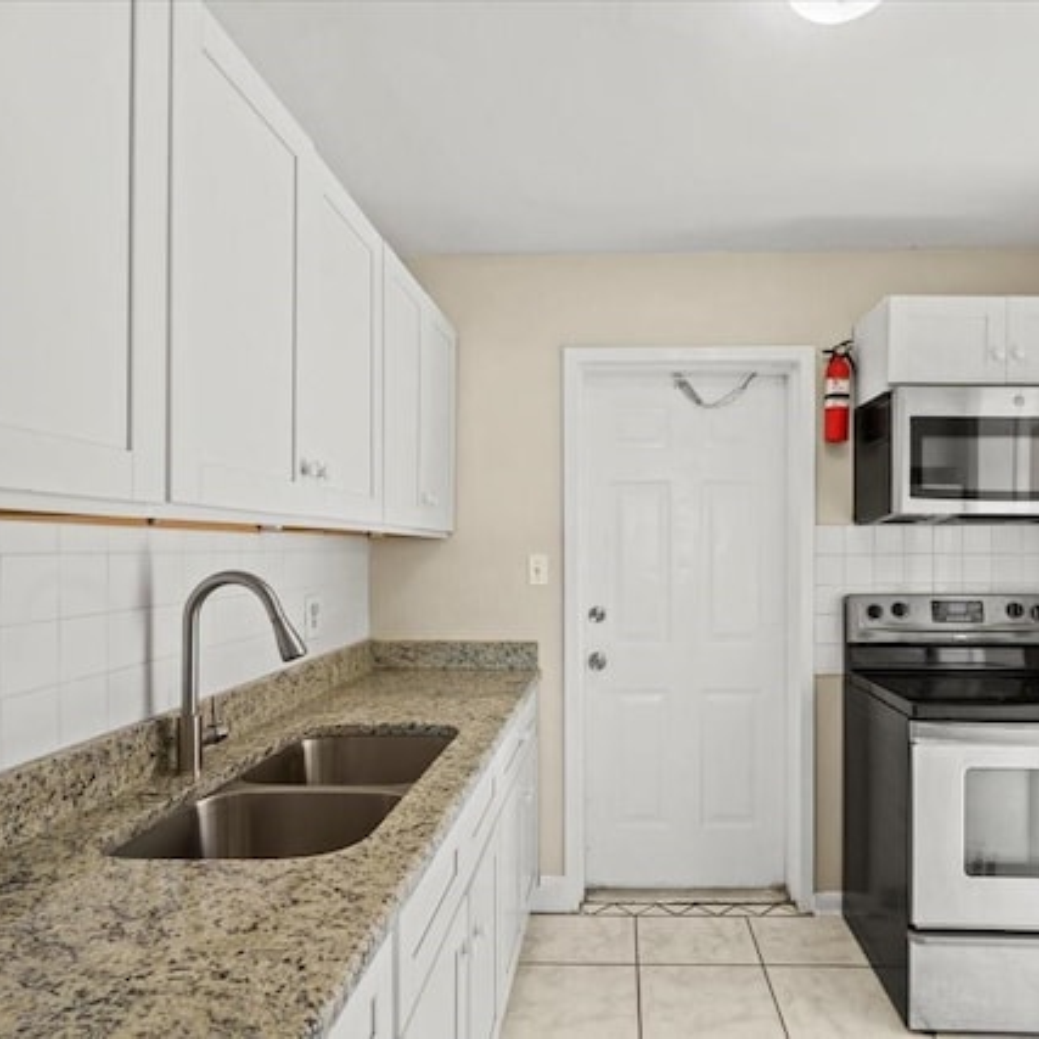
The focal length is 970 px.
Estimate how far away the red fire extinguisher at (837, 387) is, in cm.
335.6
